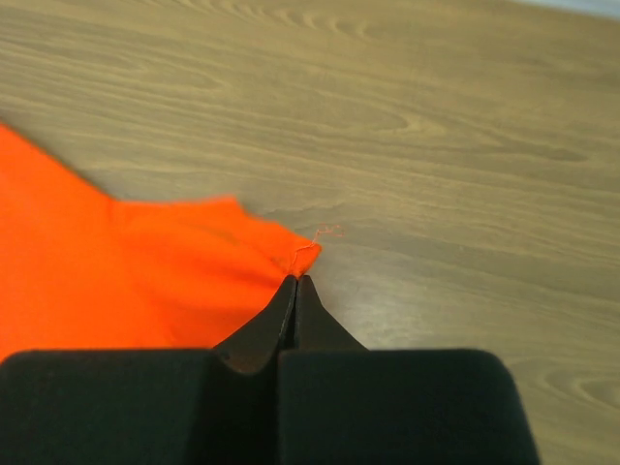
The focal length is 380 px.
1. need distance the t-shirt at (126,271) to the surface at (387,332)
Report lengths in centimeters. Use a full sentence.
The vector from the t-shirt at (126,271) to the surface at (387,332) has a length of 18.6 centimetres.
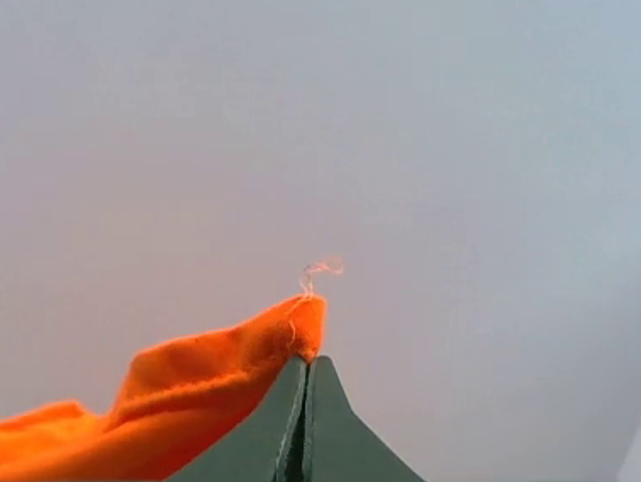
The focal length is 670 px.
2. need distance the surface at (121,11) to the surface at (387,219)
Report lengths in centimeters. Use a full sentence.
The vector from the surface at (121,11) to the surface at (387,219) has a length of 36.6 centimetres.
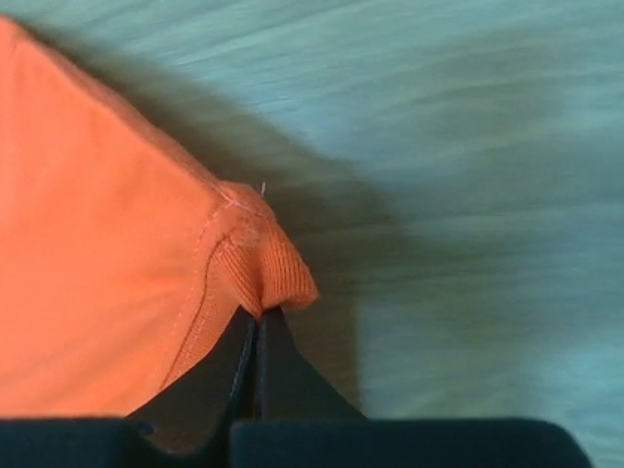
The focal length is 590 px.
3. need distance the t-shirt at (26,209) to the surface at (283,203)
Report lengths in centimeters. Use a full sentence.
The vector from the t-shirt at (26,209) to the surface at (283,203) has a length of 10.2 centimetres.
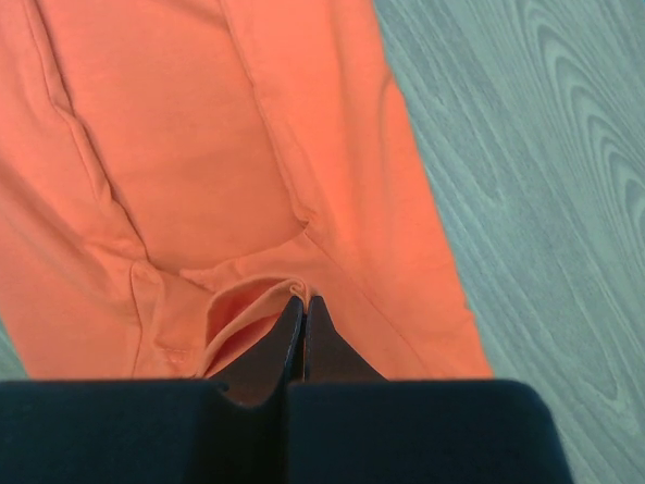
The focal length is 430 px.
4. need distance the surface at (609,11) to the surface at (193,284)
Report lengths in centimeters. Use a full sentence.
The vector from the surface at (609,11) to the surface at (193,284) has a length of 29.4 centimetres.
